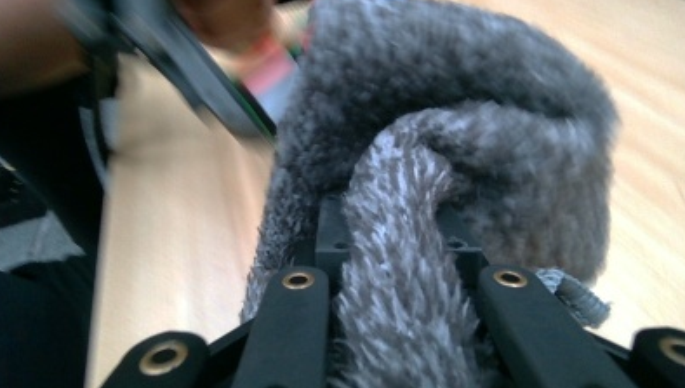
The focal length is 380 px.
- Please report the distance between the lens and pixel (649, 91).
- 30.1 cm.
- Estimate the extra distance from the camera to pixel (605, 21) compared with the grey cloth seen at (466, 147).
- 29.4 cm.
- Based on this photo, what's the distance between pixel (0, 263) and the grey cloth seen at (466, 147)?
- 150.3 cm.
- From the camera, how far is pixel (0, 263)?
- 114.2 cm.
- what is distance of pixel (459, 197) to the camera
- 9.8 cm.
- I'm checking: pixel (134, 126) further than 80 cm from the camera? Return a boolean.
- False
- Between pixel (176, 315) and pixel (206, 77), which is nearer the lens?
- Pixel (206, 77).
